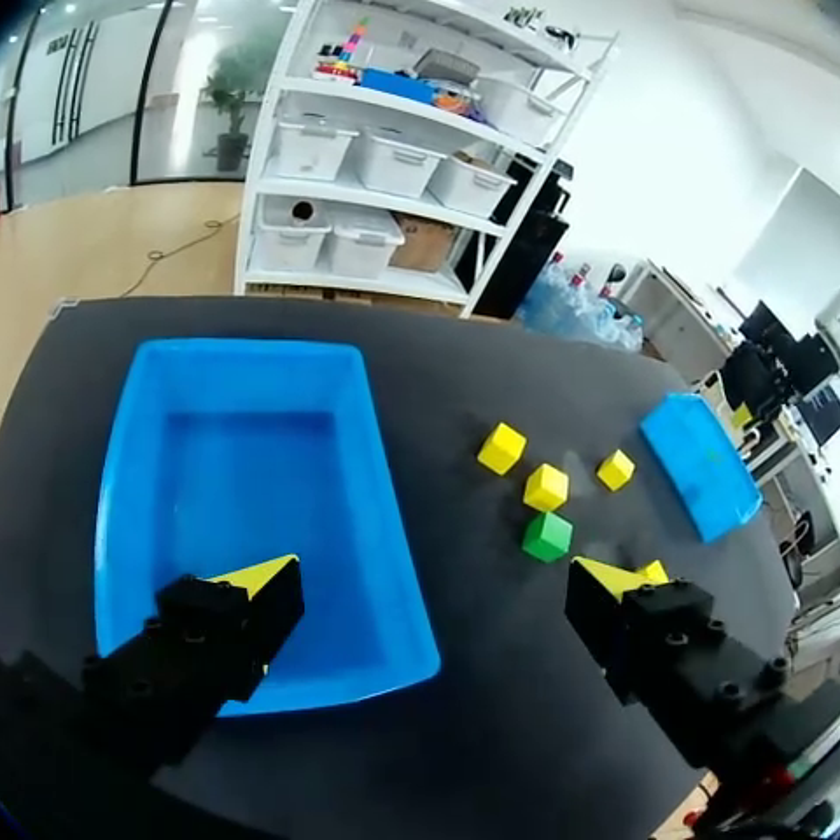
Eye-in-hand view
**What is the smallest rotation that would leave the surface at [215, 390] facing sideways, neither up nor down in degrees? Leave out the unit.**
4

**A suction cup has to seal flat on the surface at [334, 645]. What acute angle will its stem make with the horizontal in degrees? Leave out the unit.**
88

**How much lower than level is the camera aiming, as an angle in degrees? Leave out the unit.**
46

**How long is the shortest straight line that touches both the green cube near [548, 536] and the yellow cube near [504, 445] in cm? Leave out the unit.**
5.4

